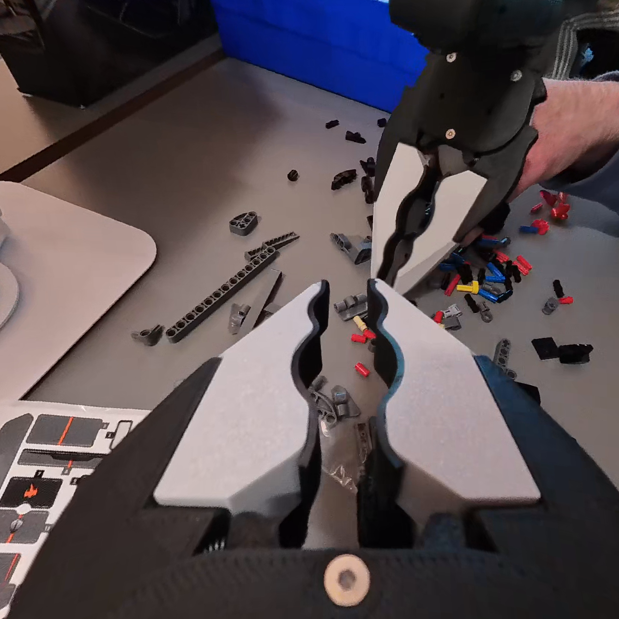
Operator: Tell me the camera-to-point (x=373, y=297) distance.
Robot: around 0.124 m
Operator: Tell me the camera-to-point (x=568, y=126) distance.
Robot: around 0.236 m
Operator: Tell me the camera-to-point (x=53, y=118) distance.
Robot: around 0.397 m
